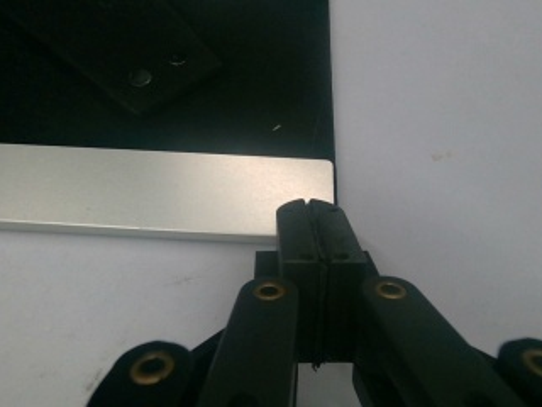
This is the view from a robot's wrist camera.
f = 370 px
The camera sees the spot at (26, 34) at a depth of 155 millimetres.
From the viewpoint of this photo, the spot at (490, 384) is 47 millimetres away.
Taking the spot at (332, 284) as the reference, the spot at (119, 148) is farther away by 41 millimetres.
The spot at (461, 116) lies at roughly 143 millimetres from the camera.
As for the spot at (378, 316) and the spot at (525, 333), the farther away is the spot at (525, 333).
